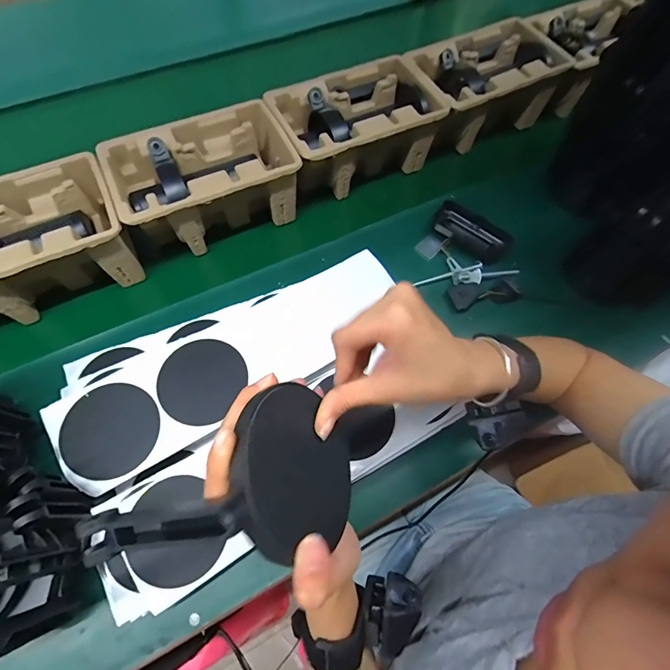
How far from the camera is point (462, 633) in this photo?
0.27 meters

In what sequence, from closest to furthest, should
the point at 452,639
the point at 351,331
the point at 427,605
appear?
1. the point at 351,331
2. the point at 452,639
3. the point at 427,605

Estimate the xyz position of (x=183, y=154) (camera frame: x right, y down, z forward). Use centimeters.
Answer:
(-19.7, -23.4, 49.8)

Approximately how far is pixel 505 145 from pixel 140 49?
1.24 metres

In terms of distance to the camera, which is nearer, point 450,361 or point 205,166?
point 450,361

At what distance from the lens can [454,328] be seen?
1.661 feet

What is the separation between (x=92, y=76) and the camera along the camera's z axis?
1.29m

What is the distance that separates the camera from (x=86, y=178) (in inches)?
19.11

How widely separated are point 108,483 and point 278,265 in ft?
1.04

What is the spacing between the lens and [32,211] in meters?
0.48

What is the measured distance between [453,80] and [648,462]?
57.8 centimetres

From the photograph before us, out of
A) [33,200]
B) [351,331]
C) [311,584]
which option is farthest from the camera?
[33,200]

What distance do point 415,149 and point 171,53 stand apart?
1163mm

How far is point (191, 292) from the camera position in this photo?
579 mm

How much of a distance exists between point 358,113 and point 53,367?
1.768 feet

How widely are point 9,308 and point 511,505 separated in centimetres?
70.3

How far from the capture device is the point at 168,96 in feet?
4.57

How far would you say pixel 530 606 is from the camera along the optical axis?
25.3 cm

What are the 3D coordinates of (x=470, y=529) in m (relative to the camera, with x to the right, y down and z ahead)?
(0.168, 0.242, 0.476)

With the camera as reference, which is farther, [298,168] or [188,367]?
[298,168]

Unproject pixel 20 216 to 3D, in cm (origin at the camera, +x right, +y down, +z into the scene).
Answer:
(-37.8, -14.2, 46.1)

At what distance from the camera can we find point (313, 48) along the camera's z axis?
3.736 ft

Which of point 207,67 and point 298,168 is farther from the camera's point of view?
point 207,67
